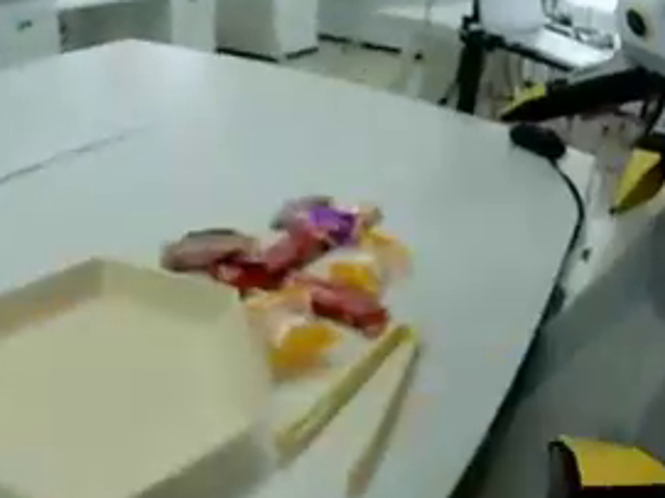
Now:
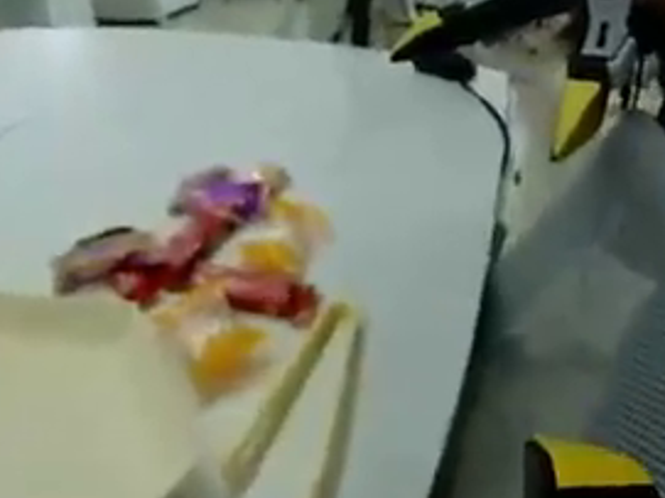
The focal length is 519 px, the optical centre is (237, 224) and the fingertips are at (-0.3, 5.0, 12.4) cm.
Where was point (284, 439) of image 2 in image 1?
[335, 427]
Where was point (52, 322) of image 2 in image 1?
[158, 292]
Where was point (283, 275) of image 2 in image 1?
[363, 293]
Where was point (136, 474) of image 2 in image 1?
[204, 427]
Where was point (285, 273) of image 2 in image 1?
[365, 291]
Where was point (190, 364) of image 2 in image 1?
[269, 348]
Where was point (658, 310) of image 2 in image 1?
out of view
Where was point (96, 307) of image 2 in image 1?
[200, 286]
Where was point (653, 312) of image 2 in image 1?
out of view
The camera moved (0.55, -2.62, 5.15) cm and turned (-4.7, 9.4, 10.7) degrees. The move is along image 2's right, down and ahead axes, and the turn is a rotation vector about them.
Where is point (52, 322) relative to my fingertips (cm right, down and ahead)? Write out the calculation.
Same point in image 1: (158, 292)
Lens distortion: too large to triangulate
Depth ≈ 31.5 cm
Right of the camera ≈ -11.9 cm
Down from the camera ≈ 6.3 cm
From the fingertips = (right, down, depth) - fingertips = (-11.9, 6.3, 31.5) - (-0.3, 5.0, 12.4) = (-11.6, 1.3, 19.1) cm
If I closed now, would that point be between the fingertips? no
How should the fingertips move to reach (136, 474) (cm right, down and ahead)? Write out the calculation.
Same point in image 1: (204, 427)
Lens distortion: too large to triangulate
Depth ≈ 23.9 cm
Right of the camera ≈ -5.2 cm
Down from the camera ≈ 12.8 cm
From the fingertips = (right, down, depth) - fingertips = (-5.2, 12.8, 23.9) - (-0.3, 5.0, 12.4) = (-4.9, 7.8, 11.5) cm
If I closed now, would that point be between the fingertips? no
